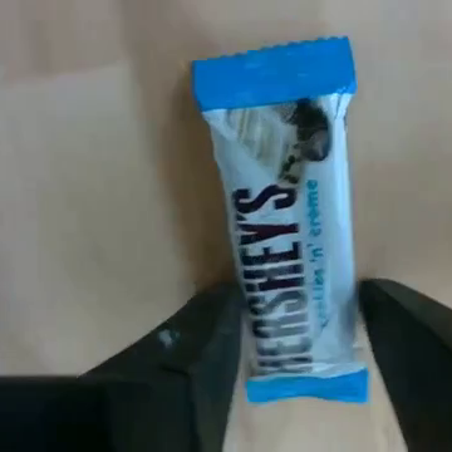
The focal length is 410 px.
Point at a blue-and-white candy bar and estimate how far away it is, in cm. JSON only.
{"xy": [288, 215], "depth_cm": 8.4}
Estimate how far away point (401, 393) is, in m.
0.086
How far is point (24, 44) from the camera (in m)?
0.085
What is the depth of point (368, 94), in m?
0.092
